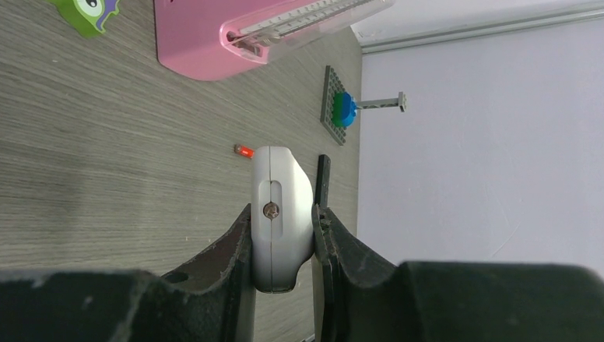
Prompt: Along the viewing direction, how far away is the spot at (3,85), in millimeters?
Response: 192 millimeters

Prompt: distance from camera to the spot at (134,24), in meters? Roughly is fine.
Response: 0.27 meters

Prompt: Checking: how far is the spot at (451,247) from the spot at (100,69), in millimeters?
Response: 820 millimeters

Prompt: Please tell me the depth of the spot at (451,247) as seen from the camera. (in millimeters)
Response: 827 millimeters

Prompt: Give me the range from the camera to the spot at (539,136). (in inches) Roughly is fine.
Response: 31 inches

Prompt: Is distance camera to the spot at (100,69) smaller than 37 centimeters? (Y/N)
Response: Y

